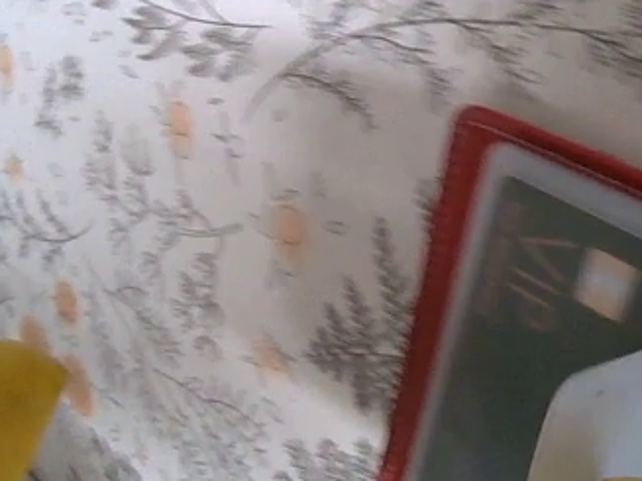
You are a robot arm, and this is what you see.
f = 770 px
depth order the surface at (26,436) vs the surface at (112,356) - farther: the surface at (112,356)
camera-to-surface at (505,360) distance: 15.1 cm
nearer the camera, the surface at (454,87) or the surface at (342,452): the surface at (454,87)
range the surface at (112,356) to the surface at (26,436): 15.2 cm
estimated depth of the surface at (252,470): 25.4 cm
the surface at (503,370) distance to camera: 15.1 cm
